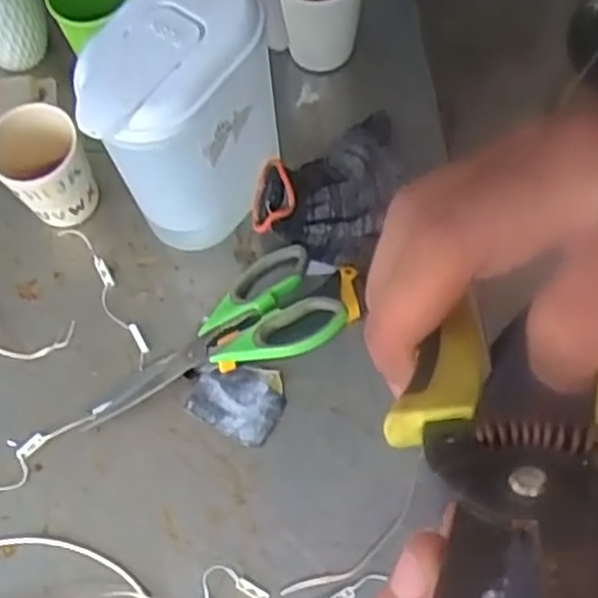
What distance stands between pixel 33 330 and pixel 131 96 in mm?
241

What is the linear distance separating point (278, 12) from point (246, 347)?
0.24 meters

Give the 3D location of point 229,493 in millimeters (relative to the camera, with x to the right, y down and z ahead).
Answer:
(-53, 150, 589)

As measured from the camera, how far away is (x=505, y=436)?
16.6 cm

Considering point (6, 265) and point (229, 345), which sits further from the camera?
point (6, 265)

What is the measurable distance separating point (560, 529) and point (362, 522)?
0.44 meters

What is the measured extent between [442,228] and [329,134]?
556mm

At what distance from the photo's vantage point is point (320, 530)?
0.57 metres

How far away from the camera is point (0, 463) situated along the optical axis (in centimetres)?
61.1

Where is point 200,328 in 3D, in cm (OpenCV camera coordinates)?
(-8.1, 2.5, 63.9)

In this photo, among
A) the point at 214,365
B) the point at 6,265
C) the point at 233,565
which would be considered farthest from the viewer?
the point at 6,265

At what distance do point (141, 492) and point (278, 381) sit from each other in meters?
0.14

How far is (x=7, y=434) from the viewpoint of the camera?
0.62 meters

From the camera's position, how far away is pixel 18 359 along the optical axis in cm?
63.9

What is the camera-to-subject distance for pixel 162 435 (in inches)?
23.88

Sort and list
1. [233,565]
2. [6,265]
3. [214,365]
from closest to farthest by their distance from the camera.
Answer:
[233,565] < [214,365] < [6,265]

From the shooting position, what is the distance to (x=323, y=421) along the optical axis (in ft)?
1.97

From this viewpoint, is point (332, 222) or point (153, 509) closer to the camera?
point (153, 509)

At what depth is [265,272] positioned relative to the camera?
0.66 metres

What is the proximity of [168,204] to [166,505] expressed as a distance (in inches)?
9.14

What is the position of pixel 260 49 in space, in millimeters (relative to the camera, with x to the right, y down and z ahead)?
(-25, -156, 518)

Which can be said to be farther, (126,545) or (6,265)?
(6,265)

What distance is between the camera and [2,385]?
0.64 m
